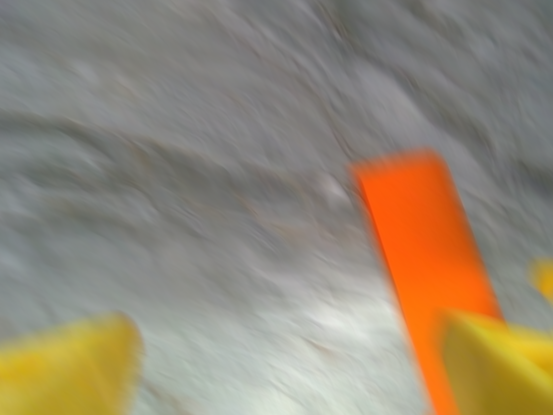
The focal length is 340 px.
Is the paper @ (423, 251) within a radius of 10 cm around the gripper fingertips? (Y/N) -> N
